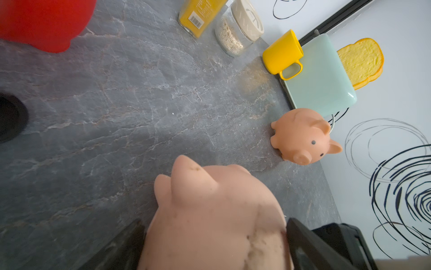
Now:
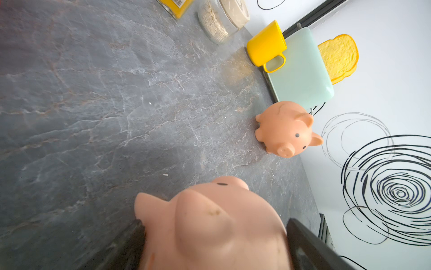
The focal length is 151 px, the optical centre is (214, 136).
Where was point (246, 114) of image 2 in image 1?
[261, 122]
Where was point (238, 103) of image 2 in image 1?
[253, 111]
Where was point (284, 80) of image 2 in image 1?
[302, 87]
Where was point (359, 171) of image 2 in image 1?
[391, 182]
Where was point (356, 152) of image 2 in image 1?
[387, 161]
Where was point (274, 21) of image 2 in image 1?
[290, 31]
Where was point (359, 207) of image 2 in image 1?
[393, 223]
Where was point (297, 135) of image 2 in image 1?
[313, 142]
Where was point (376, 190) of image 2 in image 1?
[412, 204]
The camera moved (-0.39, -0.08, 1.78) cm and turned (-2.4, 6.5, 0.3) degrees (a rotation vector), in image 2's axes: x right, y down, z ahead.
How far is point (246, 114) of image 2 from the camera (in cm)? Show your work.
Same point in image 1: (261, 122)
Lens distortion: small
With the camera's turn undone = (261, 122) rotated by (2.4, -6.5, -0.3) degrees = (243, 116)
Shift in x = 243 - 246 = -3 px, too small to triangulate
Depth ≈ 33.6 cm
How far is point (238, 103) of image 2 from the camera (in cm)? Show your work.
Same point in image 1: (253, 111)
Lens distortion: small
With the camera's turn undone = (253, 111) rotated by (2.4, -6.5, -0.3) degrees = (235, 105)
Shift in x = 235 - 238 = -3 px, too small to triangulate
Depth ≈ 32.4 cm
